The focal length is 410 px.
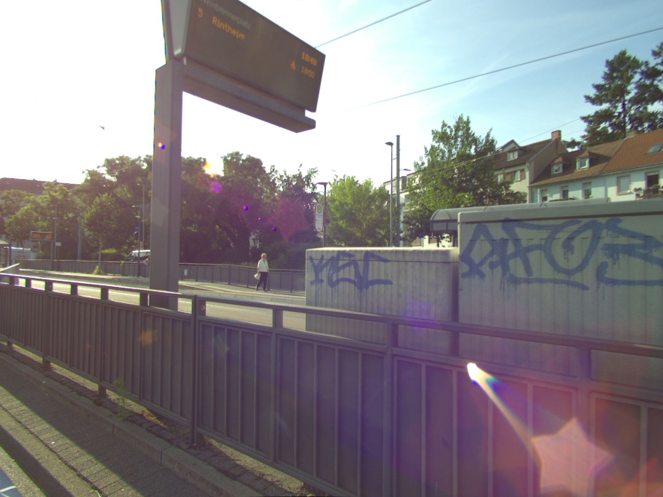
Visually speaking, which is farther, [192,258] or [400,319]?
[192,258]

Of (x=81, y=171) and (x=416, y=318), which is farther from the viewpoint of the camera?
(x=81, y=171)

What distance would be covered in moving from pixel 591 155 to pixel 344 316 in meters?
43.9

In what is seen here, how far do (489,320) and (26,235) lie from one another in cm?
4449

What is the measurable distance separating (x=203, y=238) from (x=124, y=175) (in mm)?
12444

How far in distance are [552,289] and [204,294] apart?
496 inches

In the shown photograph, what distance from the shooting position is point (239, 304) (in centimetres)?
1397

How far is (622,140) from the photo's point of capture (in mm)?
45166

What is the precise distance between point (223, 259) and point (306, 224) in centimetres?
873

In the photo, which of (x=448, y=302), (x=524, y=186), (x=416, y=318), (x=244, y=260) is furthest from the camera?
(x=524, y=186)

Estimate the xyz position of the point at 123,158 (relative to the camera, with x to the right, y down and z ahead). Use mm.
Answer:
(-24619, -10306, 47239)

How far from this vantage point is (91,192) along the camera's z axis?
41.8 metres

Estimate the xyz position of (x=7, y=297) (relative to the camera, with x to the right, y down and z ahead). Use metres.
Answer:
(-4.37, 0.65, 5.27)

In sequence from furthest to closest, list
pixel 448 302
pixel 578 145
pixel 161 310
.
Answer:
1. pixel 578 145
2. pixel 448 302
3. pixel 161 310

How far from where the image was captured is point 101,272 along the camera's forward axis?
29.2m

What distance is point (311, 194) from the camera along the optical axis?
50.4m

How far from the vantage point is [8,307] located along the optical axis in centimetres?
515

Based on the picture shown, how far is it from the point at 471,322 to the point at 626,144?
43741 millimetres

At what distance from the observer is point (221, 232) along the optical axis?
39121 mm

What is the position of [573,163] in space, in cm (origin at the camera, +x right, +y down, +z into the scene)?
(2628, -906, 4719)

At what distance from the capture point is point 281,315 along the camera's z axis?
1129 centimetres

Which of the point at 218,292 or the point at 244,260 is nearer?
the point at 218,292

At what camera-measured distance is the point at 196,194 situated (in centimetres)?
3615
